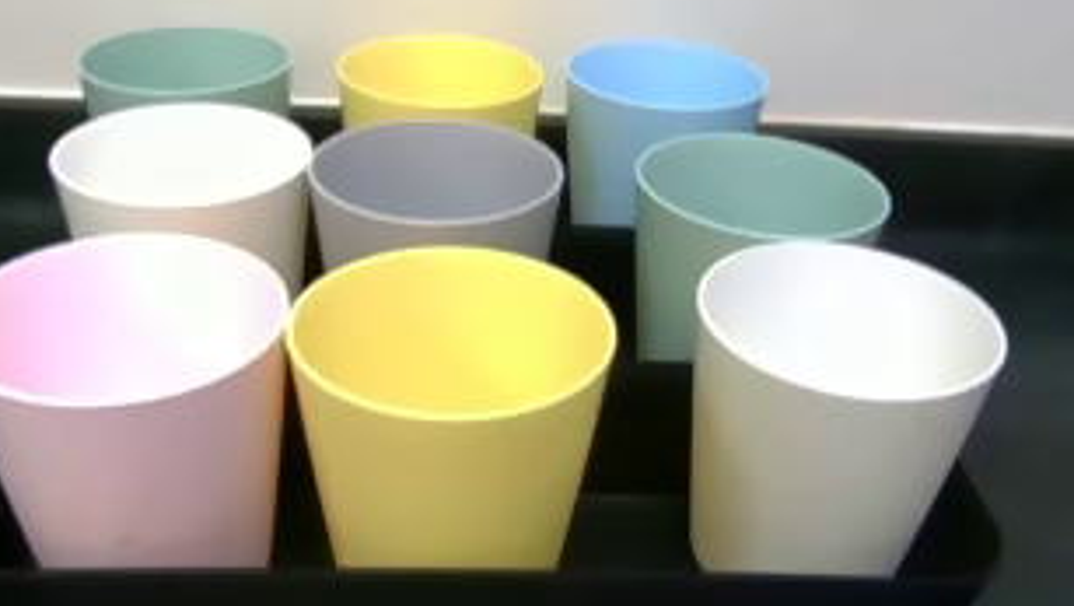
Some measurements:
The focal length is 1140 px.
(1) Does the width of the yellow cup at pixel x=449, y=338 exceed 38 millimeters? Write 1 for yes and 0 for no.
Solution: 1
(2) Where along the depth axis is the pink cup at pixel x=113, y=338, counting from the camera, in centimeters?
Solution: roughly 28.1 centimeters
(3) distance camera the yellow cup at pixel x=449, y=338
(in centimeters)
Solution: roughly 29.2 centimeters
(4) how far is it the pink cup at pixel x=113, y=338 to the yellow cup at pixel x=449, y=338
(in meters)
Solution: roughly 0.083 meters
